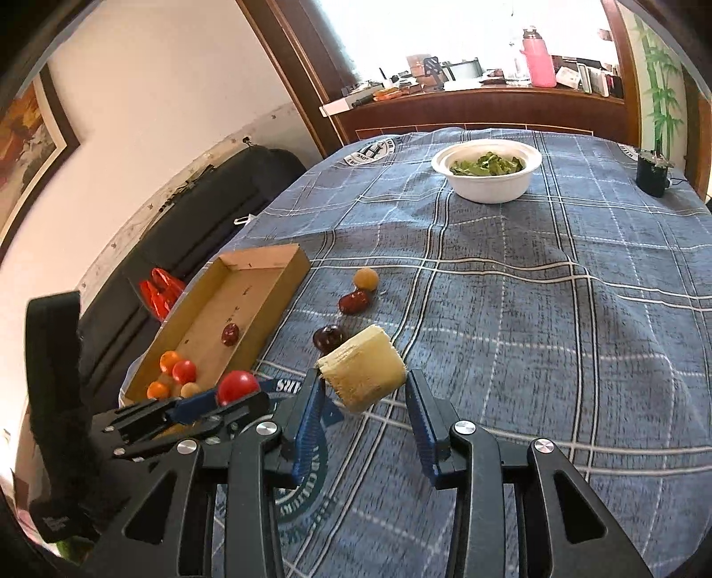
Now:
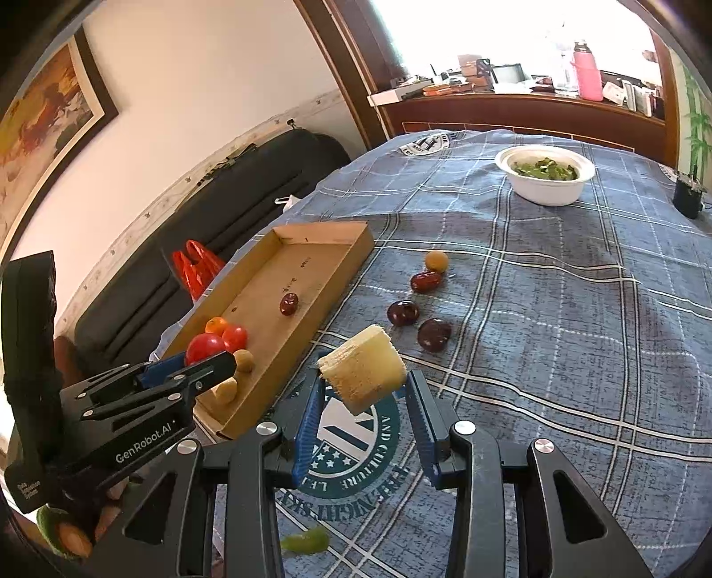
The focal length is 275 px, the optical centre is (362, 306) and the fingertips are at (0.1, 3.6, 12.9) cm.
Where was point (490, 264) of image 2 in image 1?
[422, 276]
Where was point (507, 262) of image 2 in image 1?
[442, 272]
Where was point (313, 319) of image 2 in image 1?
[249, 350]
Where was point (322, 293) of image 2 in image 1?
[254, 323]
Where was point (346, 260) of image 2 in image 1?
[278, 286]
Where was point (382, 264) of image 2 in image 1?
[316, 286]
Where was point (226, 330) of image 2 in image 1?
[176, 364]
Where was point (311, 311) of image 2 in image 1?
[244, 342]
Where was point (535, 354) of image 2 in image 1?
[468, 374]
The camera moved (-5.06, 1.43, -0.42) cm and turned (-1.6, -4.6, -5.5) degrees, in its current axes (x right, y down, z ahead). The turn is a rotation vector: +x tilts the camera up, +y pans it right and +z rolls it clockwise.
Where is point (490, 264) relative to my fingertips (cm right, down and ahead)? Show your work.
In image 1: (422, 276)
Lens distortion: too large to triangulate
Estimated depth: about 26.5 cm
Right of the camera: about 13.4 cm
Down from the camera: about -4.4 cm
From the fingertips = (right, down, depth) - fingertips = (13.4, -4.4, 26.5) - (0.1, 3.6, 12.9) = (13.3, -8.0, 13.6) cm
Between the fingers? no
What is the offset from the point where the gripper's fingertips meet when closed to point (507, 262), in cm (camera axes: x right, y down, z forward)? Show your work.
In image 1: (442, 272)
Lens distortion: too large to triangulate
Estimated depth: about 26.1 cm
Right of the camera: about 15.5 cm
Down from the camera: about -4.6 cm
From the fingertips = (right, down, depth) - fingertips = (15.5, -4.6, 26.1) - (0.1, 3.6, 12.9) = (15.4, -8.2, 13.2) cm
Between the fingers? no
